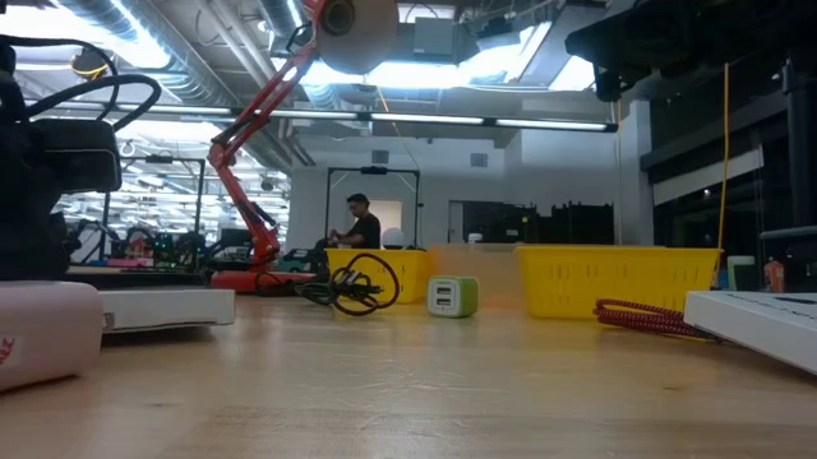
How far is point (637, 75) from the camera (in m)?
0.332
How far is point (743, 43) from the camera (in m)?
0.308
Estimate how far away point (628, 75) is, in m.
0.335
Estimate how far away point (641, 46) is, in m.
0.297
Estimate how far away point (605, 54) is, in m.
0.304
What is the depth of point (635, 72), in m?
0.326
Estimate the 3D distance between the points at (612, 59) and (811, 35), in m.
0.154
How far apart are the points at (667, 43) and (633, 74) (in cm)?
3.8
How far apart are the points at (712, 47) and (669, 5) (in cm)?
4.5
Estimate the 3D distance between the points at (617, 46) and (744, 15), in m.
0.091
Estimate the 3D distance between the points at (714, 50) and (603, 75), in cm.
11.1
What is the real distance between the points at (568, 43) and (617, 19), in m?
0.035
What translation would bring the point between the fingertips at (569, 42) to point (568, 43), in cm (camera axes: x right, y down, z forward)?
-0.1, 0.1, -0.1
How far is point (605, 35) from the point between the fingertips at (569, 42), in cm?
2.4
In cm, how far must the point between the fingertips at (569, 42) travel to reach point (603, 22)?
2.5
